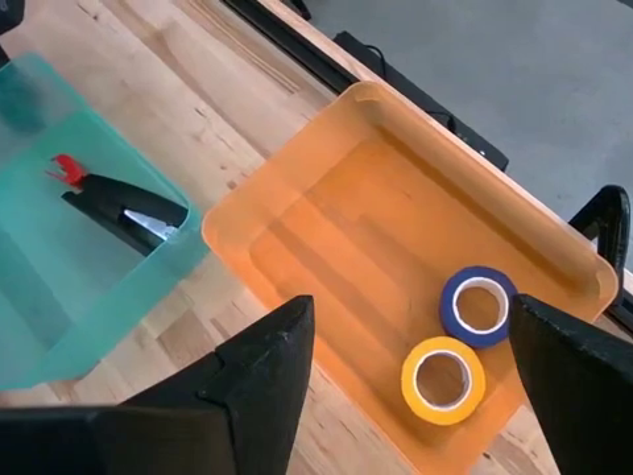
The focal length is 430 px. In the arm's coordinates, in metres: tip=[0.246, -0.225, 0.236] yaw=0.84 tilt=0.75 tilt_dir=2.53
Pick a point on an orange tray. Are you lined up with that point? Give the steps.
Orange tray: at (373, 210)
Spot straight below the gripper: (423, 377)
Error right in the picture: about -0.039 m
Error up in the picture: about 0.144 m
Picture right, in the arm's axes = (cos(yaw), sin(yaw)) = (cos(0.84), sin(0.84)) = (0.667, 0.745)
Picture up, in the arm's axes = (-sin(yaw), cos(yaw)) = (-0.745, 0.667)
Move = error right * picture right + error up * picture up = -0.039 * (0.667, 0.745) + 0.144 * (-0.745, 0.667) = (-0.133, 0.067) m
New position = tip + move = (0.246, -0.225) + (-0.133, 0.067) = (0.113, -0.158) m
Length of the move = sqrt((-0.133)^2 + 0.067^2) = 0.149 m
Lined up (within 0.02 m)? 0.149 >= 0.02, so no
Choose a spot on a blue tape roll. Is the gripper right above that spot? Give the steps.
Blue tape roll: at (479, 276)
Spot straight below the gripper: (423, 377)
Error right in the picture: about 0.047 m
Error up in the picture: about 0.075 m
Picture right, in the arm's axes = (cos(yaw), sin(yaw)) = (cos(0.84), sin(0.84)) = (0.667, 0.745)
Picture up, in the arm's axes = (-sin(yaw), cos(yaw)) = (-0.745, 0.667)
Move = error right * picture right + error up * picture up = 0.047 * (0.667, 0.745) + 0.075 * (-0.745, 0.667) = (-0.025, 0.085) m
New position = tip + move = (0.246, -0.225) + (-0.025, 0.085) = (0.221, -0.140) m
Length of the move = sqrt((-0.025)^2 + 0.085^2) = 0.089 m
Lined up (within 0.02 m)? 0.089 >= 0.02, so no
